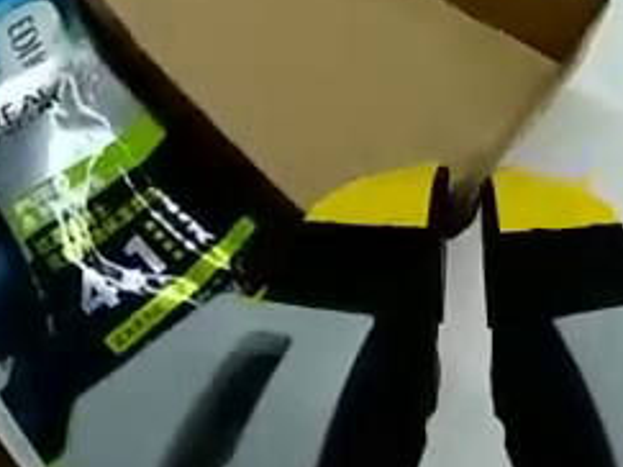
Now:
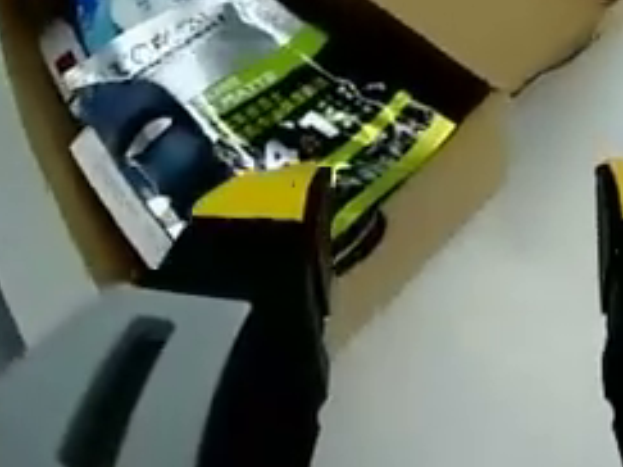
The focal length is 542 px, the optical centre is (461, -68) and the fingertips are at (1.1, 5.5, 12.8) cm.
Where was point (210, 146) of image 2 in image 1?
[25, 268]
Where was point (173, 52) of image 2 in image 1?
[1, 139]
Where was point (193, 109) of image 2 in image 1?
[11, 218]
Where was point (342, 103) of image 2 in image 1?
[172, 227]
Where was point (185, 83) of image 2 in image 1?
[7, 182]
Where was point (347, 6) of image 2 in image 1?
[170, 99]
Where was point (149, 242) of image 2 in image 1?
out of view
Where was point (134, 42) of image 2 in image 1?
out of view
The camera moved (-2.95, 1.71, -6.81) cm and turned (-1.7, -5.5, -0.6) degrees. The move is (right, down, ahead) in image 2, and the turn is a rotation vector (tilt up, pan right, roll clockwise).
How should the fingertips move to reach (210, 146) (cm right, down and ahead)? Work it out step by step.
Same point in image 1: (25, 268)
Lens distortion: too large to triangulate
Depth ≈ 18.7 cm
Right of the camera ≈ -10.0 cm
Down from the camera ≈ 8.5 cm
Offset = (right, down, depth) − fingertips = (-10.0, 8.5, 18.7) − (1.1, 5.5, 12.8) = (-11.1, 3.0, 5.9) cm
Is that point where the fingertips would close? no
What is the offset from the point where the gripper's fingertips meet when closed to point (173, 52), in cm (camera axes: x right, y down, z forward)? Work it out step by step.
Same point in image 1: (1, 139)
Lens distortion: too large to triangulate
Depth ≈ 23.0 cm
Right of the camera ≈ -13.9 cm
Down from the camera ≈ 5.8 cm
Offset = (right, down, depth) − fingertips = (-13.9, 5.8, 23.0) − (1.1, 5.5, 12.8) = (-15.0, 0.3, 10.2) cm
Is that point where the fingertips would close? no
